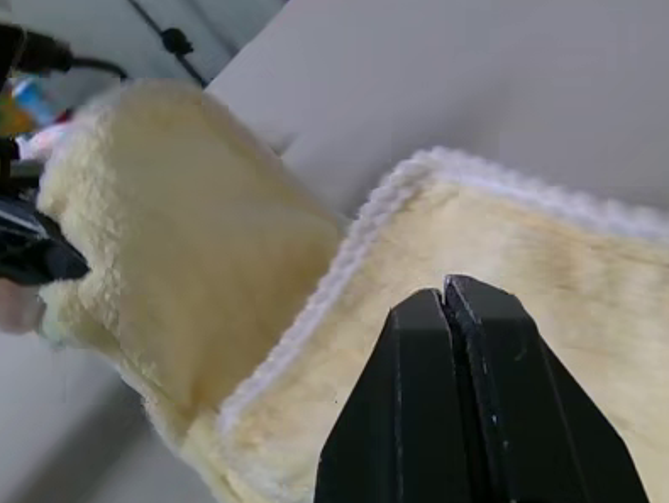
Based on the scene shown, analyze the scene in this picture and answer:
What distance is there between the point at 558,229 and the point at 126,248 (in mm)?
134

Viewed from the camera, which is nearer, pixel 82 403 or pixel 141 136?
pixel 141 136

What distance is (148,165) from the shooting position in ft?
0.76

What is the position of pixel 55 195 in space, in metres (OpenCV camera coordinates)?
(-0.092, -0.018, 0.227)

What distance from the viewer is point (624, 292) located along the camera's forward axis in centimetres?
14.2

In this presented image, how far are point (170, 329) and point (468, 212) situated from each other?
10.4cm

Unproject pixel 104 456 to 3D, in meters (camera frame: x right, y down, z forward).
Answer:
(-0.104, 0.093, 0.308)

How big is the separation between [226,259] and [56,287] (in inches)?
2.19

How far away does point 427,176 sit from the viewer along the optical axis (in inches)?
7.94

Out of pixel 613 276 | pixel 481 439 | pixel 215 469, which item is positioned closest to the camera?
pixel 481 439

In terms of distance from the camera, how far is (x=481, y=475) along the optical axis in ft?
0.20

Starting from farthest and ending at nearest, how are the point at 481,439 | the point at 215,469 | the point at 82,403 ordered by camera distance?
the point at 82,403
the point at 215,469
the point at 481,439

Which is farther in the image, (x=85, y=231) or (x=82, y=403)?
(x=82, y=403)

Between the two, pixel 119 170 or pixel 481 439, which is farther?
pixel 119 170

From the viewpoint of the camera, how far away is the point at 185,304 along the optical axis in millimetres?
225

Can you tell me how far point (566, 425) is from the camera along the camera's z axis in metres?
0.06

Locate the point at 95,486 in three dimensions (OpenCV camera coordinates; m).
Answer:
(-0.104, 0.103, 0.296)

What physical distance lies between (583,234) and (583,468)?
0.10 metres

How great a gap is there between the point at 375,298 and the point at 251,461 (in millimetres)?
58

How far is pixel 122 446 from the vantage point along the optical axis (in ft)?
1.00

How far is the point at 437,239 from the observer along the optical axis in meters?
0.19

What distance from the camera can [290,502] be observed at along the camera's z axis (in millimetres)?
174

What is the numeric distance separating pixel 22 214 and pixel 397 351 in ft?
0.64
